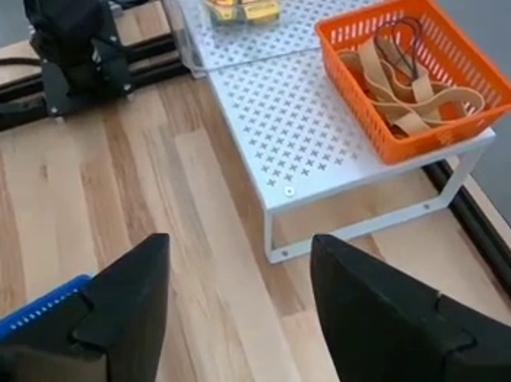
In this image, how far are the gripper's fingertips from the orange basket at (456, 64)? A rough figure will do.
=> 41 centimeters.
